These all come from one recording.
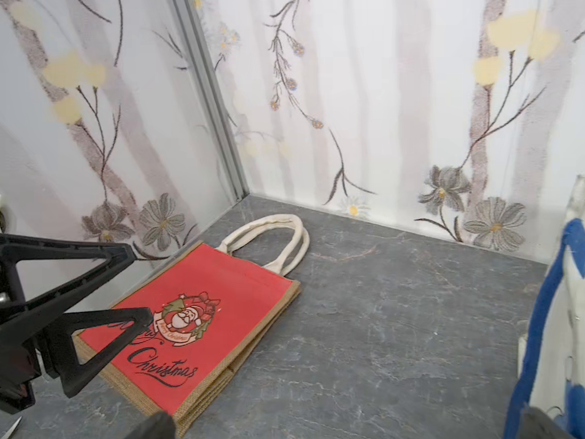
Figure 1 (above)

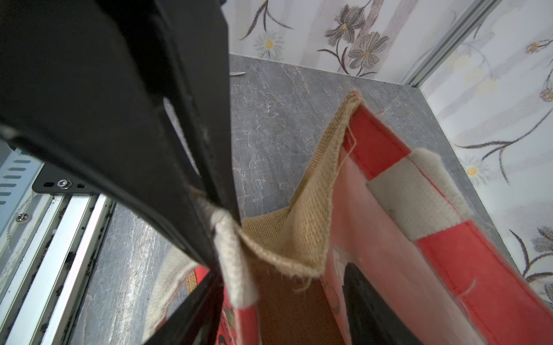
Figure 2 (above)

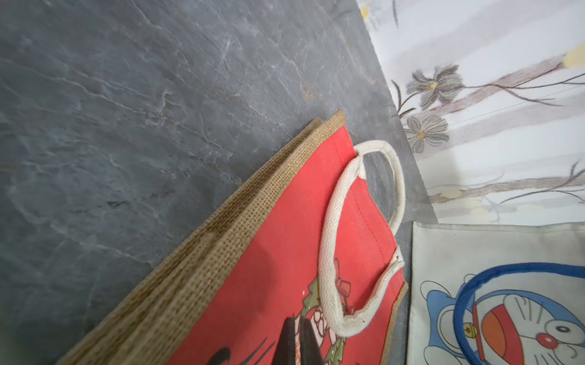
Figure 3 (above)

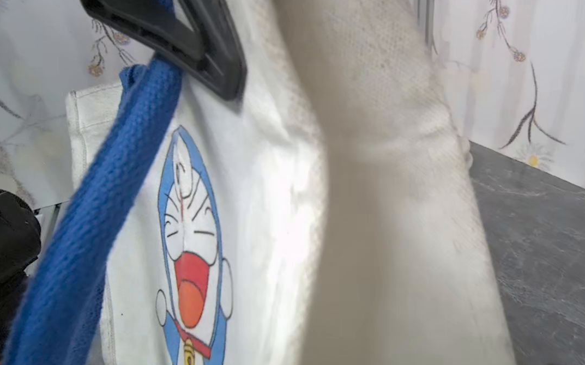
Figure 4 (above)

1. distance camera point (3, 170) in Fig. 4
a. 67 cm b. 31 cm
a.
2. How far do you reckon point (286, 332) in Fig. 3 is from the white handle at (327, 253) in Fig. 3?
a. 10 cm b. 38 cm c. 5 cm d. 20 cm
a.
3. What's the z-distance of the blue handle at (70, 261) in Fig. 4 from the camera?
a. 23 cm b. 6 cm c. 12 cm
c.
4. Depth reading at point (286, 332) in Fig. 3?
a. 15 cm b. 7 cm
b.
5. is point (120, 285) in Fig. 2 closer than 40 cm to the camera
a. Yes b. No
a.
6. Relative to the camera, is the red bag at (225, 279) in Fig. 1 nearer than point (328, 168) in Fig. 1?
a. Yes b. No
a.
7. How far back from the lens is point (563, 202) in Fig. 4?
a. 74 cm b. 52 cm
b.
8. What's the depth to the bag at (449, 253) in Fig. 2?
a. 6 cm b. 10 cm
b.
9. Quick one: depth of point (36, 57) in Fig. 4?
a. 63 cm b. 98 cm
a.
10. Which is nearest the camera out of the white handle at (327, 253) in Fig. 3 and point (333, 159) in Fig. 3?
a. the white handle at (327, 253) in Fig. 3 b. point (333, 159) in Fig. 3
a.
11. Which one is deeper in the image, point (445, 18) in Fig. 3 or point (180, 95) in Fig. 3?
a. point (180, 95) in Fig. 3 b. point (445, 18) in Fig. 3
b.
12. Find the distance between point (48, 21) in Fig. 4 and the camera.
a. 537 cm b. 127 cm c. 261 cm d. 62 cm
d.
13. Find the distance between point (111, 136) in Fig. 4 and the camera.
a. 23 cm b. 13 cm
b.
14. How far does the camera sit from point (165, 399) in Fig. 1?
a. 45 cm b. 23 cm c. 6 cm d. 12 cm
a.
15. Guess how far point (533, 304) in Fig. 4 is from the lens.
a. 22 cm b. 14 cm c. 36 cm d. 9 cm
c.
